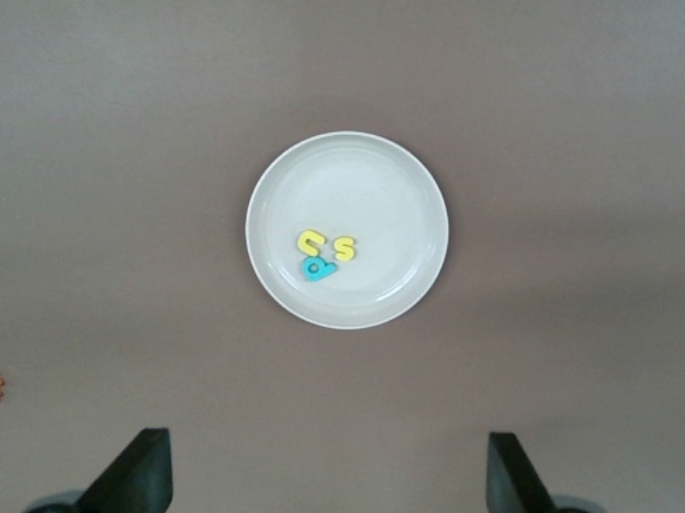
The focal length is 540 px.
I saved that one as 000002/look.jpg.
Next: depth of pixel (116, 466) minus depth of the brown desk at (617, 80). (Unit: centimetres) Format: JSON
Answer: {"value_cm": -36.8}
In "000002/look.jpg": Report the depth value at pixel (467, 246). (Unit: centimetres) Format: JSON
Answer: {"value_cm": 54.8}
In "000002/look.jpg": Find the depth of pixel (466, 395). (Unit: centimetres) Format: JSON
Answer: {"value_cm": 59.0}
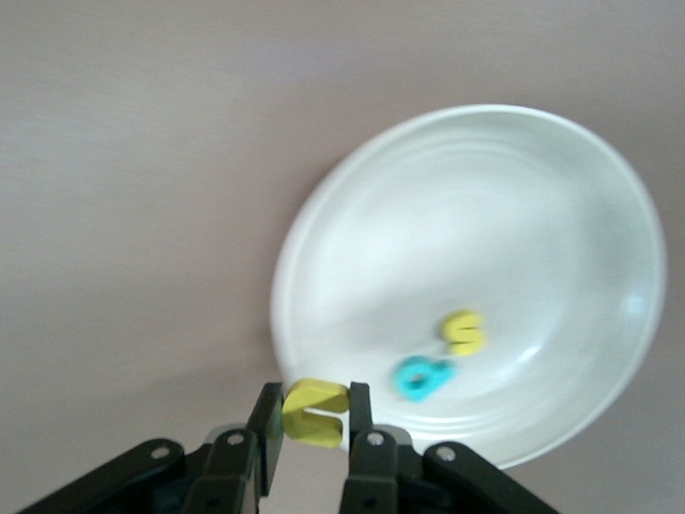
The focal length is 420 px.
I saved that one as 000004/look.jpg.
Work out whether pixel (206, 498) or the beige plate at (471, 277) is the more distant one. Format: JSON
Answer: {"value": "beige plate at (471, 277)"}
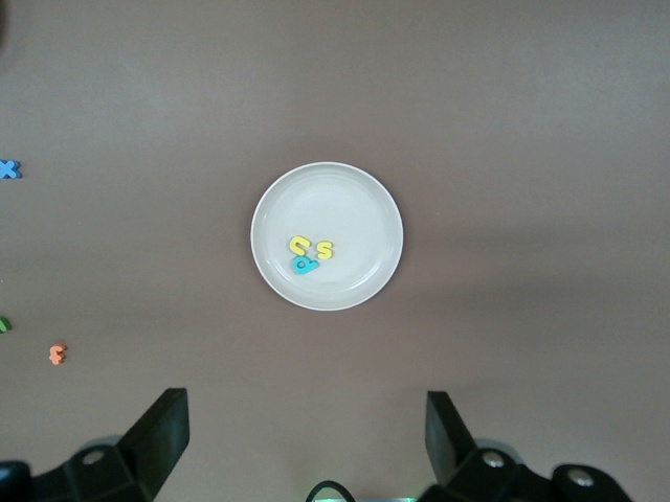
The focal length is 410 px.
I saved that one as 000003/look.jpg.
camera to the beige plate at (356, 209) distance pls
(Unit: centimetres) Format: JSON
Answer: {"value_cm": 53.5}
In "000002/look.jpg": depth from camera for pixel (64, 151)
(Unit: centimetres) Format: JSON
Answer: {"value_cm": 54.6}
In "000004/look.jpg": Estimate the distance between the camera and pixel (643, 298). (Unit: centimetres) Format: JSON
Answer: {"value_cm": 21.7}
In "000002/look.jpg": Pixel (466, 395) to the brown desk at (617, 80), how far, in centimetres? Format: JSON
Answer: {"value_cm": 35.9}
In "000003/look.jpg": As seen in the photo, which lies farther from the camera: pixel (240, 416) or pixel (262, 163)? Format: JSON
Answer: {"value": "pixel (240, 416)"}
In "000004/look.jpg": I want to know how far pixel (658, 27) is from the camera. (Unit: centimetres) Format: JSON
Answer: {"value_cm": 20.3}
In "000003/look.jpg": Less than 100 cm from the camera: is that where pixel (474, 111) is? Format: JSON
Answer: {"value": true}
